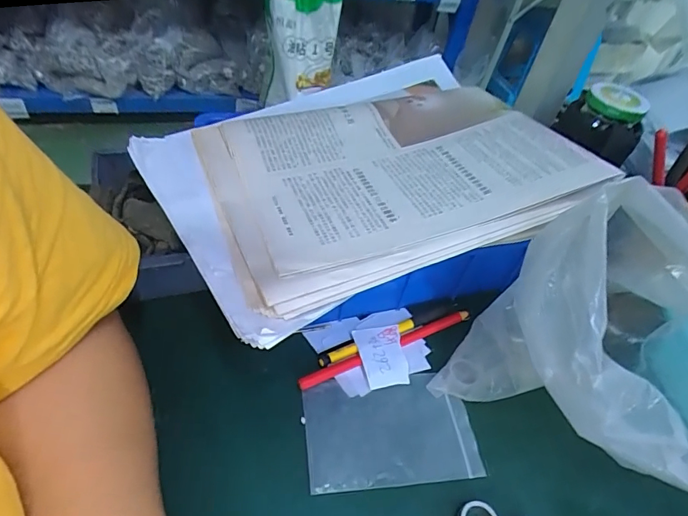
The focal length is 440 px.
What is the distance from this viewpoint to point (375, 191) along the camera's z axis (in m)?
0.33

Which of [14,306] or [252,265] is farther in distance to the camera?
[252,265]

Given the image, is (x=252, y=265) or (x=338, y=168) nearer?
(x=252, y=265)

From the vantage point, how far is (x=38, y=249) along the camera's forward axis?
0.20 metres

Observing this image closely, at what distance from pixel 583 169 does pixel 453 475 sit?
240 mm

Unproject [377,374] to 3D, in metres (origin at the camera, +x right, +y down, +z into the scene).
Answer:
(0.026, 0.090, 0.341)

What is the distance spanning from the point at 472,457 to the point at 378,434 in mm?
70

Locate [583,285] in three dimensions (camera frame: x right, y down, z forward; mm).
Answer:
(132, 15, 241)

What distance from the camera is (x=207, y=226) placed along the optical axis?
312mm

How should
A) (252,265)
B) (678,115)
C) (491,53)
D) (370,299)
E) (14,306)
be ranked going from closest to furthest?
(14,306) → (252,265) → (370,299) → (678,115) → (491,53)

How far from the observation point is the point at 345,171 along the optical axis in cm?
35.4

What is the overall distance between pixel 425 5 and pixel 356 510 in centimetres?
131.4

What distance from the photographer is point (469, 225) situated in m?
0.29

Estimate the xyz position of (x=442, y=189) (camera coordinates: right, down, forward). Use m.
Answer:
(0.072, -0.050, 0.323)

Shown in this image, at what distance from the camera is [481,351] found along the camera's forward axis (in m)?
0.36

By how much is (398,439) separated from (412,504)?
4.2cm

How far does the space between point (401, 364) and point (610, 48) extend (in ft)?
6.29

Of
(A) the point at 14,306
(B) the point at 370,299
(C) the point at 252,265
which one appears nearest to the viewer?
(A) the point at 14,306

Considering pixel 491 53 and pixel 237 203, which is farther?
pixel 491 53

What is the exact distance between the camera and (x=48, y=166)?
22.2 centimetres

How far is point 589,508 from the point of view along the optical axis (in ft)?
0.99

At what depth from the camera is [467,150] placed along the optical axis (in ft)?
1.16

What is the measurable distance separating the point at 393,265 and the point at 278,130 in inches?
7.61
